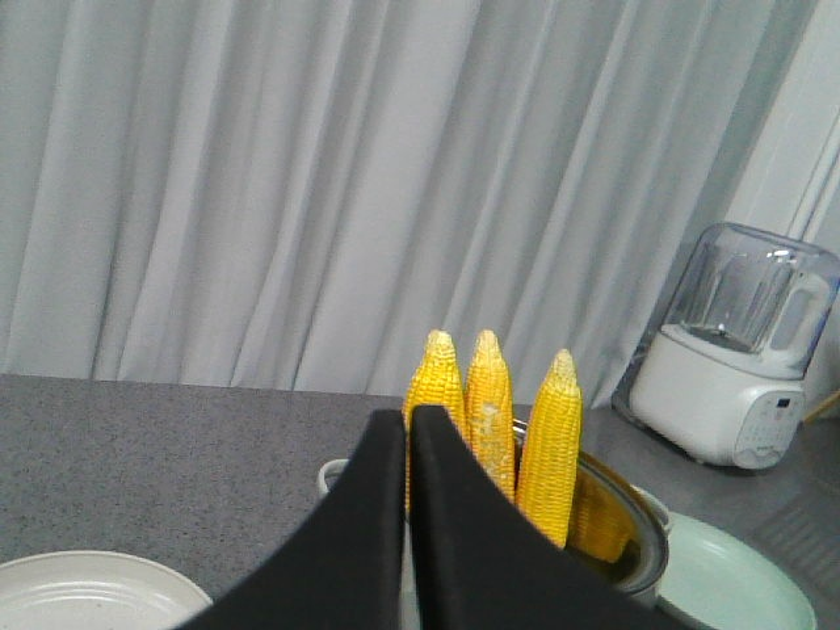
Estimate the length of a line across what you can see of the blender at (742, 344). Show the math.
Real size ≈ 37.1 cm
Edges: (688, 453), (795, 240)
Apparent size = √((795 - 688)² + (453 - 240)²) = 238 px
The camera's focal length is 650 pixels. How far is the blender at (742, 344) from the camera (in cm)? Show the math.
Distance from the camera = focal length · real size / apparent size = 650 · 37.1 / 238 = 101.3 cm
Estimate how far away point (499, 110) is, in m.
0.856
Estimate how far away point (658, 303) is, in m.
1.092
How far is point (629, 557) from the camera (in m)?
0.497
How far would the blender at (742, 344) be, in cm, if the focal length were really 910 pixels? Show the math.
Distance from the camera = focal length · real size / apparent size = 910 · 37.1 / 238 = 141.9 cm
